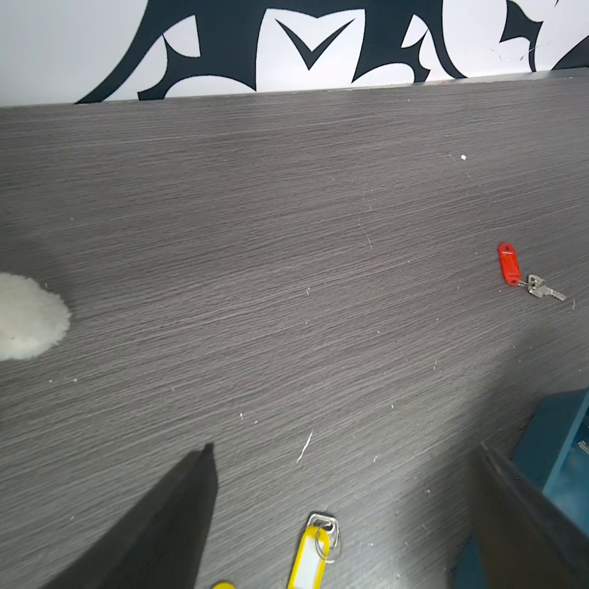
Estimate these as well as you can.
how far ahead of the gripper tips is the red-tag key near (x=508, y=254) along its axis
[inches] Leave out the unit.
11.8
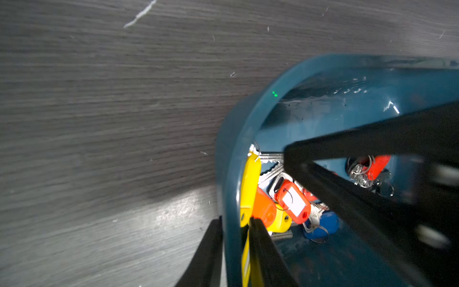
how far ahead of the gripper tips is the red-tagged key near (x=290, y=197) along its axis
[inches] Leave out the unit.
1.2
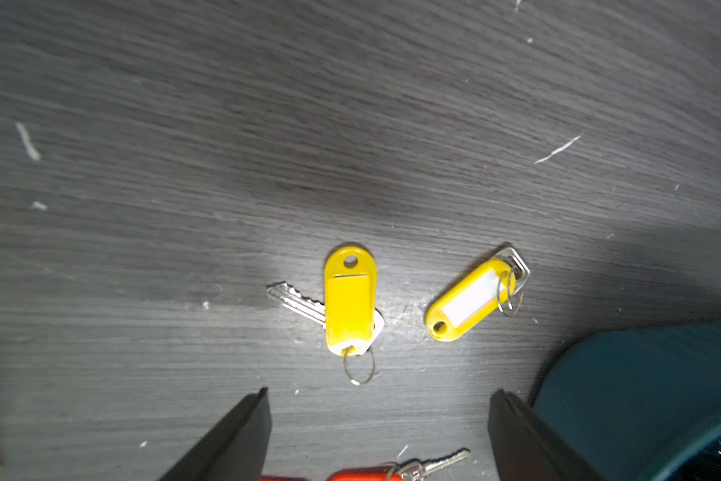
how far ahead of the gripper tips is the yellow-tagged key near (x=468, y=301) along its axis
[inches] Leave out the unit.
2.0
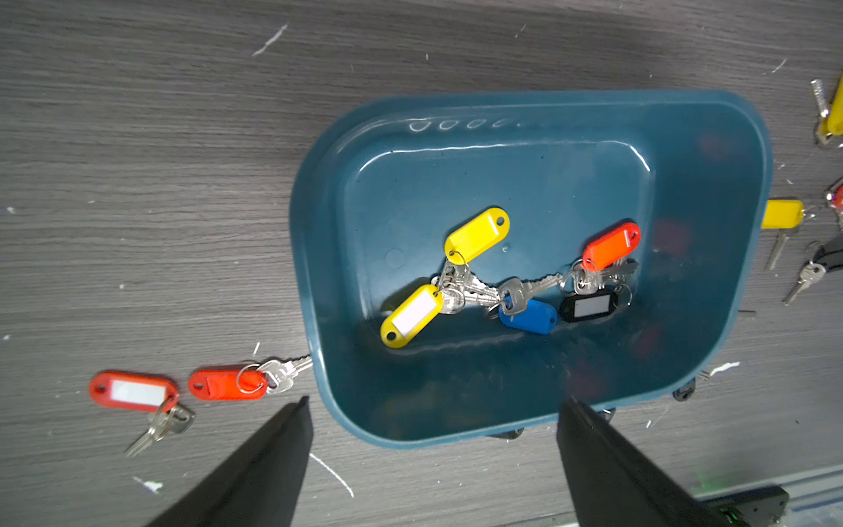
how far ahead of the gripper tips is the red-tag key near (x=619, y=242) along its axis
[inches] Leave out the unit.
5.3
